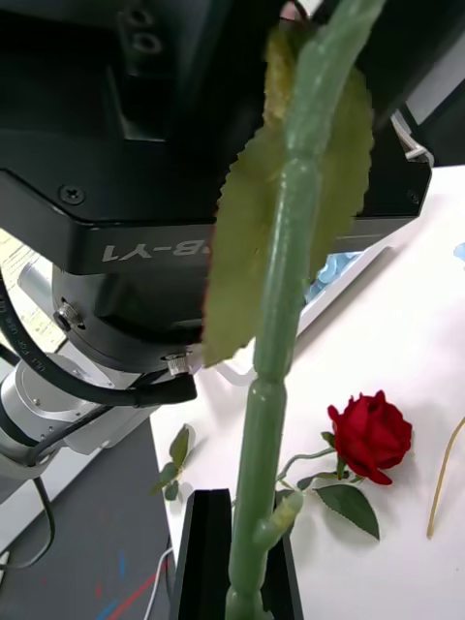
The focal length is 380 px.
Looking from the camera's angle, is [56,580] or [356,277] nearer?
[356,277]

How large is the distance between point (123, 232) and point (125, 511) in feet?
7.32

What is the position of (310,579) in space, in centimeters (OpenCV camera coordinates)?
(7.7, 25.1, 35.1)

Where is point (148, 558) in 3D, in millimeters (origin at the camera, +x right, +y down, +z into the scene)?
(-339, 1065, 1623)

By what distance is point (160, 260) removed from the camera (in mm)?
86

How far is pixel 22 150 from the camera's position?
6.9 cm

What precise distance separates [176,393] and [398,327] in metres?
0.41

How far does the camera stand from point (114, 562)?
5.780 ft

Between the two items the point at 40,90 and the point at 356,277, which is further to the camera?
the point at 356,277

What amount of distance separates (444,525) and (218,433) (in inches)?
13.91

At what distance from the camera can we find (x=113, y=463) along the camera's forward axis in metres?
2.40

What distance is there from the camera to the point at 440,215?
58.3 centimetres

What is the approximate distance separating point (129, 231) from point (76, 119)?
0.087ft

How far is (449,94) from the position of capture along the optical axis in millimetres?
2640

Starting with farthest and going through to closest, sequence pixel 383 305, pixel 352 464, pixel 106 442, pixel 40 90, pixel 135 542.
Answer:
pixel 135 542 > pixel 383 305 > pixel 352 464 > pixel 106 442 > pixel 40 90

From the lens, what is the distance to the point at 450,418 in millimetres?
362

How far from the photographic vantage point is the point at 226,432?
0.59 metres

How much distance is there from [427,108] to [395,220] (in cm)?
316.6

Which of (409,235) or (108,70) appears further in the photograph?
(409,235)

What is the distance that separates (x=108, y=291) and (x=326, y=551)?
36.3 centimetres

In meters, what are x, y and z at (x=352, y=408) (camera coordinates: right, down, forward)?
(0.124, 0.096, 0.377)

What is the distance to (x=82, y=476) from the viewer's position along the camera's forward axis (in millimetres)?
2584

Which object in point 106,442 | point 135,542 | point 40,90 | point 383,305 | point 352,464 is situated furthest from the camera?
point 135,542
